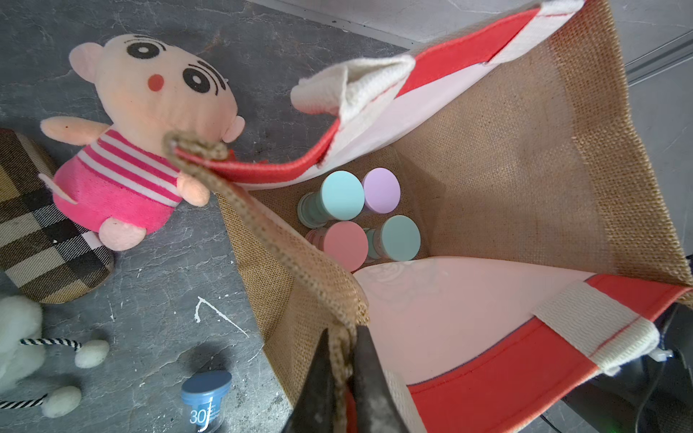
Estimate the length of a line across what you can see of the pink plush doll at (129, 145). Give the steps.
True span ≈ 16.9 cm
Endpoints: (89, 229), (177, 47)
Span in the image = √((177 − 89)² + (229 − 47)²) = 202 px
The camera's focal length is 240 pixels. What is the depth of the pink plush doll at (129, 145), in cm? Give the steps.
Depth = focal length × true span / span in the image = 240 × 16.9 / 202 = 20.1 cm
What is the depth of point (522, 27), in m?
0.12
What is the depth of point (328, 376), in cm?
7.2
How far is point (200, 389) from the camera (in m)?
0.23
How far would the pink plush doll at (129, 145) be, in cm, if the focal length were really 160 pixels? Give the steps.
Depth = focal length × true span / span in the image = 160 × 16.9 / 202 = 13.4 cm
